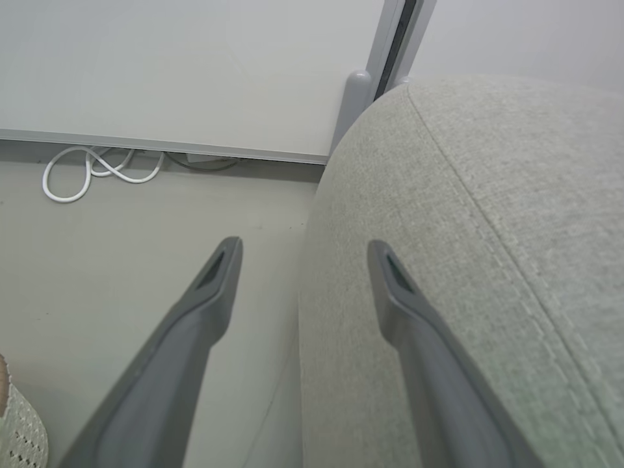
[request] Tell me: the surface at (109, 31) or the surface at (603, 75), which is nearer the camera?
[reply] the surface at (109, 31)
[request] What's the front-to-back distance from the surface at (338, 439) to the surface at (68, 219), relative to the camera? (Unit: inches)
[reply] about 13.2 inches
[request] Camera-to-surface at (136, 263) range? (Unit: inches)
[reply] about 18.3 inches
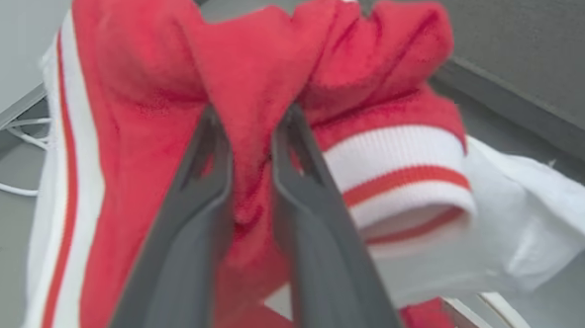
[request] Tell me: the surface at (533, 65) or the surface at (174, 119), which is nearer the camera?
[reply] the surface at (174, 119)
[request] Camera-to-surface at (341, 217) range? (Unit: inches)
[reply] about 2.8 inches
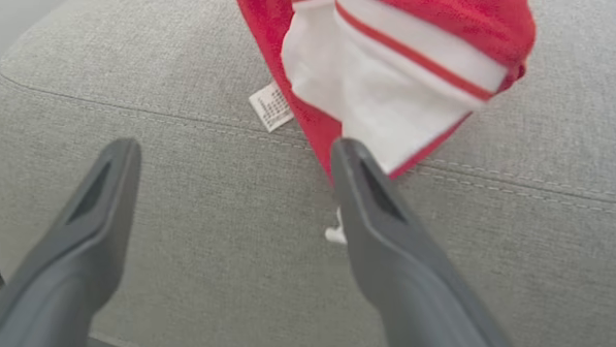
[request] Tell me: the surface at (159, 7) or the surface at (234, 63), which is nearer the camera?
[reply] the surface at (234, 63)
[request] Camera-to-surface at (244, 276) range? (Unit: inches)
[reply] about 12.4 inches
